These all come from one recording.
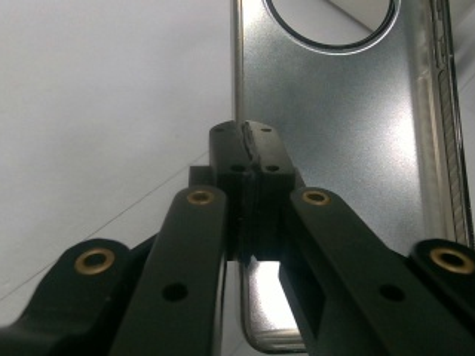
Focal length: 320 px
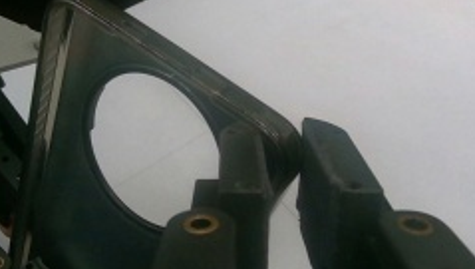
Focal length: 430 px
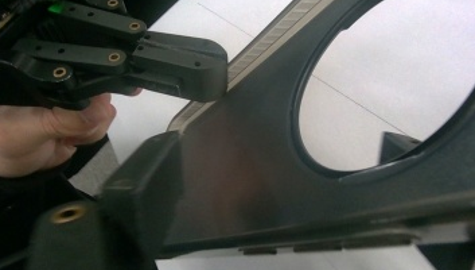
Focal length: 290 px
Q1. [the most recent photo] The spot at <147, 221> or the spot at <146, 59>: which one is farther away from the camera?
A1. The spot at <146, 59>.

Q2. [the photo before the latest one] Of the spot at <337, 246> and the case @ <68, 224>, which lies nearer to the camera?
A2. The spot at <337, 246>.

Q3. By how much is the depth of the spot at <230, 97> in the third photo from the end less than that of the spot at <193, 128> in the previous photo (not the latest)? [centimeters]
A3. 13.0 cm.

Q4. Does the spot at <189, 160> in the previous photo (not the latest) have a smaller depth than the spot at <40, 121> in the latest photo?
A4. No.

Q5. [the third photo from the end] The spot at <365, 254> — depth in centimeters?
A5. 6.3 cm.

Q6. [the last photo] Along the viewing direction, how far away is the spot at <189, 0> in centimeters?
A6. 43.1 cm.

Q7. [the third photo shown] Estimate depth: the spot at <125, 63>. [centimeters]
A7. 12.7 cm.

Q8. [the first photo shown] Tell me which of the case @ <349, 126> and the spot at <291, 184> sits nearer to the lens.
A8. The spot at <291, 184>.

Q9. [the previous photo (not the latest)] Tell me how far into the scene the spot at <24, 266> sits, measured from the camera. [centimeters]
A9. 16.1 cm.

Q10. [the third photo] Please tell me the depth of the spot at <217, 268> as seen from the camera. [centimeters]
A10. 21.2 cm.

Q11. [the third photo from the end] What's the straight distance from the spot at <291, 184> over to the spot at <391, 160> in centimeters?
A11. 6.9 cm.

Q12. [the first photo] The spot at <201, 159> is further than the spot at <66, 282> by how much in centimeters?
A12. 15.0 cm.

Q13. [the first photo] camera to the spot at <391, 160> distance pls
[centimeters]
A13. 13.6 cm.

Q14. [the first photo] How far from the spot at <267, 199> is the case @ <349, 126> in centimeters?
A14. 7.1 cm.

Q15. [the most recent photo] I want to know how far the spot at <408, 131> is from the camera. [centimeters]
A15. 18.5 cm.

